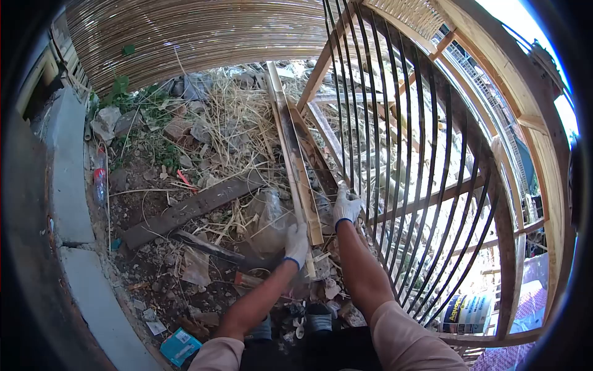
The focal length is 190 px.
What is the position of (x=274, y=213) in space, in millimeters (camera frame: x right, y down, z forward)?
(-61, 97, 603)

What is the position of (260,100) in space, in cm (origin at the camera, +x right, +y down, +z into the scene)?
(-15.3, -36.9, 79.5)

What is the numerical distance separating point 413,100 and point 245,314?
1920mm

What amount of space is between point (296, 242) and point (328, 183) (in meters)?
0.32

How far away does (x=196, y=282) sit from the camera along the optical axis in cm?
47.5

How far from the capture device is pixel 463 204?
1.13m

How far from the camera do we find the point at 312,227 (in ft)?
2.00

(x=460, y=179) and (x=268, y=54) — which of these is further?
(x=268, y=54)

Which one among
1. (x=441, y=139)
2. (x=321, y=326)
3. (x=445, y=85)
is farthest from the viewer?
(x=441, y=139)

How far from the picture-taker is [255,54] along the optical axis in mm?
854

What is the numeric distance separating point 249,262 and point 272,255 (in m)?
0.08

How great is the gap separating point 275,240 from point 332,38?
2.304 ft

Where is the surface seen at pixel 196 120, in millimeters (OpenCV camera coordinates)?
(-371, -237, 632)

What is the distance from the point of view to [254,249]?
1.905ft

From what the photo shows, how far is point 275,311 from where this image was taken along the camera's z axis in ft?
1.71

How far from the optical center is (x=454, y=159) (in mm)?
1334

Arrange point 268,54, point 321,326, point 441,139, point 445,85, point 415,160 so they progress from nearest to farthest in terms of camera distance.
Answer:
point 445,85 → point 321,326 → point 268,54 → point 415,160 → point 441,139

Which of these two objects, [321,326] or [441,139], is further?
[441,139]

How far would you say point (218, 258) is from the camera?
0.54 metres

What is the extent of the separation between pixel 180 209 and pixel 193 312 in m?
0.33

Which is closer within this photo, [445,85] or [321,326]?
[445,85]

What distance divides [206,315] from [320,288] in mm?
404

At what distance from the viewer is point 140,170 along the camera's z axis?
51.6 centimetres
